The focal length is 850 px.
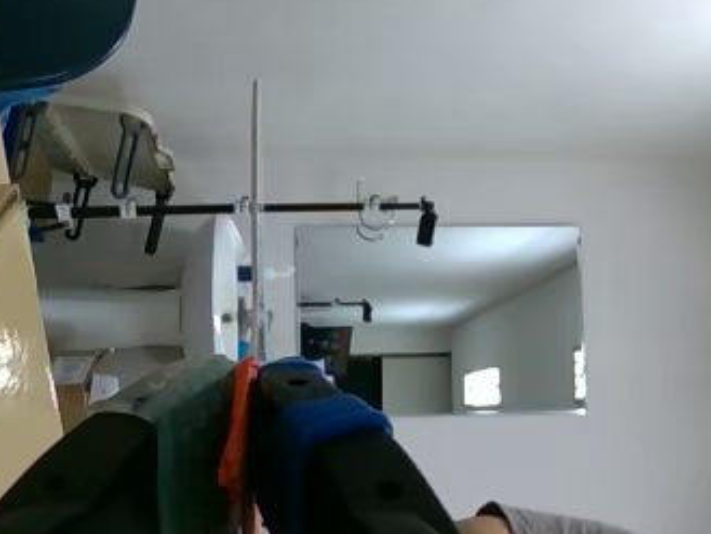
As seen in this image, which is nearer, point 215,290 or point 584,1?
point 584,1

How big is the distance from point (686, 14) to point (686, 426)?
123.4 cm

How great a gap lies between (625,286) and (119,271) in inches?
58.82

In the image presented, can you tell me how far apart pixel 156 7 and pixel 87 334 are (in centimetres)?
95.3

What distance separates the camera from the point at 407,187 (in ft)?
8.51

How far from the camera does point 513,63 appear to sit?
201.5 cm

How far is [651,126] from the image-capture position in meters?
2.36

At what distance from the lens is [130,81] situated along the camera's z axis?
205.1 centimetres

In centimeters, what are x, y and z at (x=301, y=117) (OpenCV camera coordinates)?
(-14.3, -38.6, 227.4)

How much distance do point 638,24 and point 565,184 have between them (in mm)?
795

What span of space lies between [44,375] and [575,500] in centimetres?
243.8

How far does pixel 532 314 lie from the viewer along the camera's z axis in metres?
2.82

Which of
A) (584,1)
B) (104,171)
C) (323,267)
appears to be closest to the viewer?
(584,1)

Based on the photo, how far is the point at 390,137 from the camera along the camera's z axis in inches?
95.25

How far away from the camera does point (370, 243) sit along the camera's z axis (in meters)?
2.69

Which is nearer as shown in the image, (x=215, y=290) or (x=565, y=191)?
(x=215, y=290)

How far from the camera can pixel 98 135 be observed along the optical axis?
6.992ft

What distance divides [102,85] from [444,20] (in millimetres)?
825

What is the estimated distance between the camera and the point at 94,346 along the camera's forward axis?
2.31 meters

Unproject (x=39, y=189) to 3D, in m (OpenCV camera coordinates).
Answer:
(-0.814, -0.199, 2.185)

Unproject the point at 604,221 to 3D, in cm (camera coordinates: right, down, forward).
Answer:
(74.2, -13.1, 258.7)

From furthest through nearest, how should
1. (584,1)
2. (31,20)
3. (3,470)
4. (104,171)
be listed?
(104,171) → (584,1) → (31,20) → (3,470)

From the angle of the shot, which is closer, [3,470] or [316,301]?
[3,470]
